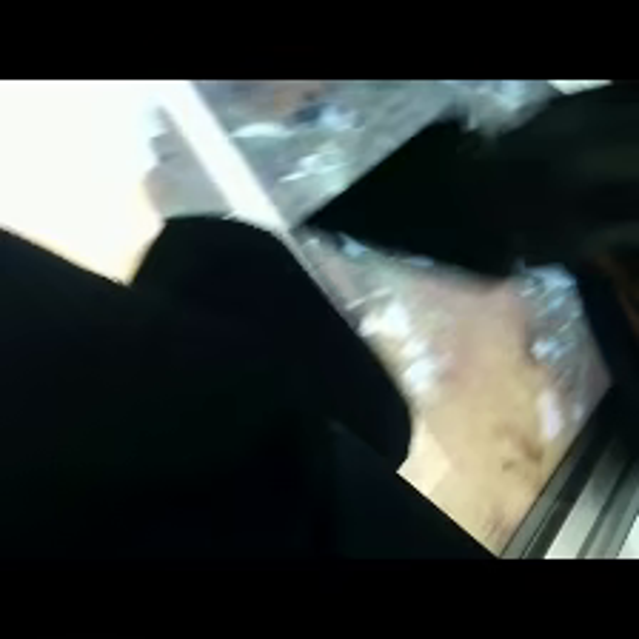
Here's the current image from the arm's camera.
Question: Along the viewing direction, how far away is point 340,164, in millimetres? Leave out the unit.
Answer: 518

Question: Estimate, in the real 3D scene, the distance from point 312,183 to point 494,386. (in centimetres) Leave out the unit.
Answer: 20.6

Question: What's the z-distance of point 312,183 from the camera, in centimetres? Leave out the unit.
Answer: 49.5

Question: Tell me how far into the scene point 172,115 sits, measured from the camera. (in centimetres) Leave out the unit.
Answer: 45.1

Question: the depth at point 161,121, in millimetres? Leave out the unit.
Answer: 445

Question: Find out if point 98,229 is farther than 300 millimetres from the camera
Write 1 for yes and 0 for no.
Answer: 1

